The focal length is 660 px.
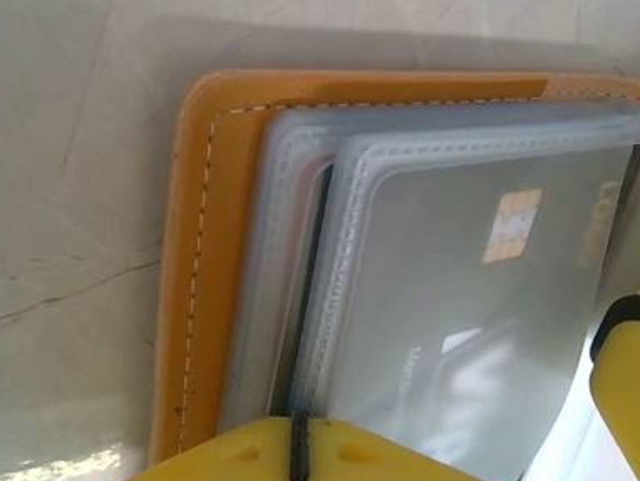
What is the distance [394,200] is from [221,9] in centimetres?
3.1

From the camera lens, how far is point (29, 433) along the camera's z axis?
0.086 m

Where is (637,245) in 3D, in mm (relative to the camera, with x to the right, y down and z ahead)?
(57, 1, 120)

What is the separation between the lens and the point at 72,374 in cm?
8.5

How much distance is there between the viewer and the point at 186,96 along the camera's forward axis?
7.4 cm

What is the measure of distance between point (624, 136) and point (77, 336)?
8.5 cm

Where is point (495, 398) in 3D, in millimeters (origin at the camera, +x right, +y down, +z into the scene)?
(30, 27, 116)

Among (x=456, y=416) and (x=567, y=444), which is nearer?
(x=456, y=416)

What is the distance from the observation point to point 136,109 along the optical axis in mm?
72

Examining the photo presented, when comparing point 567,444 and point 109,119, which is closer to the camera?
point 109,119

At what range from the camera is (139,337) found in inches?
3.45

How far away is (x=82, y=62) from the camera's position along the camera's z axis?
0.218 ft

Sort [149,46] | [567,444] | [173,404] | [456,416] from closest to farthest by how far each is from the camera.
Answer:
[149,46], [173,404], [456,416], [567,444]

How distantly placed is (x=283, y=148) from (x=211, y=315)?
25 mm

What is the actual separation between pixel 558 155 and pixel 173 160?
0.181 ft

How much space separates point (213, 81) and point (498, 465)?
9.4 cm

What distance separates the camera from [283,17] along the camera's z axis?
0.076 meters

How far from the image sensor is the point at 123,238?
0.259ft

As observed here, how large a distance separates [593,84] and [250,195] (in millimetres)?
63

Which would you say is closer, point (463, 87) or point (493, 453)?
point (463, 87)

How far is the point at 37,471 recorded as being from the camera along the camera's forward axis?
9.0cm

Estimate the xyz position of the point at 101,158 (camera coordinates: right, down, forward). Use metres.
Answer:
(-0.025, -0.009, 0.073)

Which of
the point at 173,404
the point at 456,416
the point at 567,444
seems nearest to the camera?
the point at 173,404
